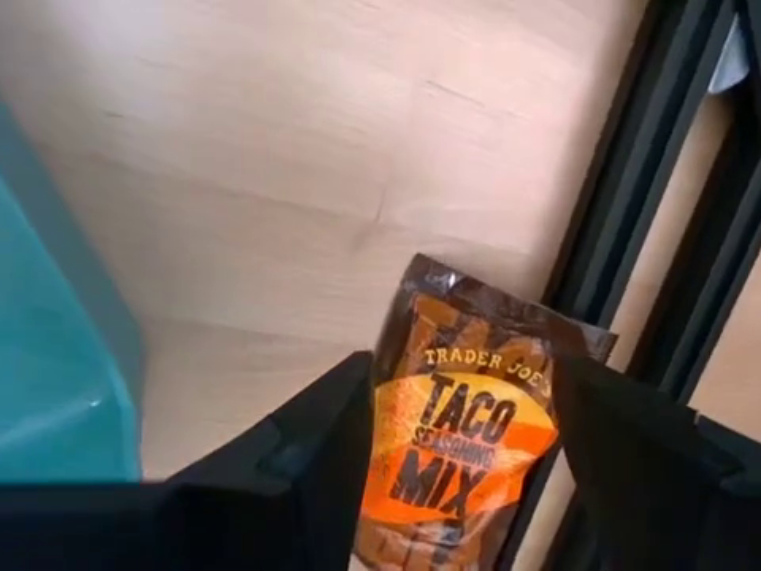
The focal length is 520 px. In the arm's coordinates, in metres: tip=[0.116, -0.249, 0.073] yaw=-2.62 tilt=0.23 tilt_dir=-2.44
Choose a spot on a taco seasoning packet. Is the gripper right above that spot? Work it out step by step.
Taco seasoning packet: at (473, 343)
Where the gripper would land: (399, 265)
Offset right in the image ≈ 0.024 m
Offset up in the image ≈ -0.026 m
Image right, in the arm's axes = (cos(yaw), sin(yaw)) = (cos(-2.62), sin(-2.62)) = (-0.867, -0.498)
Image up, in the arm's axes = (-sin(yaw), cos(yaw)) = (0.498, -0.867)
Move = offset right · image right + offset up · image up = 0.024 · (-0.867, -0.498) + (-0.026) · (0.498, -0.867) = (-0.034, 0.011) m
New position = tip + move = (0.116, -0.249) + (-0.034, 0.011) = (0.082, -0.238) m
Length of the move = √((-0.034)² + 0.011²) = 0.036 m
Lined up (within 0.02 m)? 0.036 ≥ 0.02, so no
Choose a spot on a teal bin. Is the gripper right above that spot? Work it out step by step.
Teal bin: at (26, 333)
Where the gripper would land: (399, 265)
Offset right in the image ≈ -0.119 m
Offset up in the image ≈ -0.013 m
Image right, in the arm's axes = (cos(yaw), sin(yaw)) = (cos(-2.62), sin(-2.62)) = (-0.867, -0.498)
Image up, in the arm's axes = (-sin(yaw), cos(yaw)) = (0.498, -0.867)
Move = offset right · image right + offset up · image up = -0.119 · (-0.867, -0.498) + (-0.013) · (0.498, -0.867) = (0.097, 0.071) m
New position = tip + move = (0.116, -0.249) + (0.097, 0.071) = (0.213, -0.178) m
Length of the move = √(0.097² + 0.071²) = 0.120 m
Lined up (within 0.02 m)? 0.120 ≥ 0.02, so no
